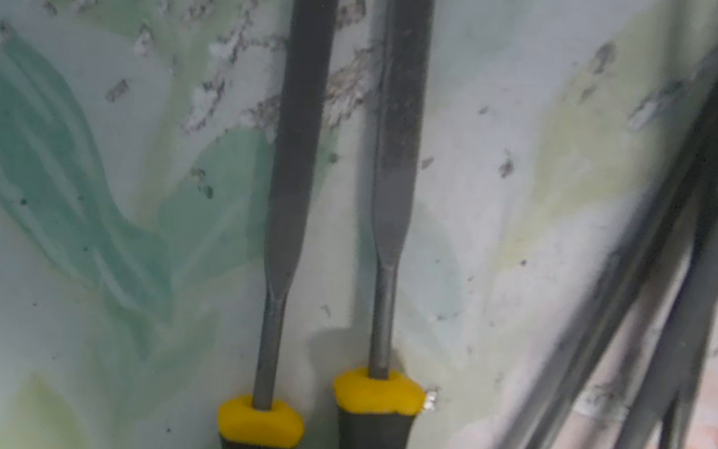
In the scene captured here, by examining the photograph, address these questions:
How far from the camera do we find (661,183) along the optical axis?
0.342 ft

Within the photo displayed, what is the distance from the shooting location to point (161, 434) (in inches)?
3.65

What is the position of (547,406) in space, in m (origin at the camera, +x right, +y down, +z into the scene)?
(0.037, 0.035, 0.107)

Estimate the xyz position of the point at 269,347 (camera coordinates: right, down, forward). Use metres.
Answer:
(-0.018, 0.022, 0.093)

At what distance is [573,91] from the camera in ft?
0.324

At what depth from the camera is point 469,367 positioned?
10.3cm

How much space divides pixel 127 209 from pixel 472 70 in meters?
0.065

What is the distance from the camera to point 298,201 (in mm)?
91

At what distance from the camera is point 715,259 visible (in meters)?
0.103

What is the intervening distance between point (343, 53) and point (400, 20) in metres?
0.010

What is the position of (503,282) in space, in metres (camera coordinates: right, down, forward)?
(0.026, 0.011, 0.102)

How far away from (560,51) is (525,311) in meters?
0.044

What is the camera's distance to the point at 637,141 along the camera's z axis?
0.336 ft

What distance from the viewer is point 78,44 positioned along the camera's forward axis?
0.081 meters

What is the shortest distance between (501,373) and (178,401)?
6.5cm

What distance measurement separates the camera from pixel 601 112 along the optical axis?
0.100 metres

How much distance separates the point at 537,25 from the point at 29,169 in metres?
0.091

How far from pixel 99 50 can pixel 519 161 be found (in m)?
0.076
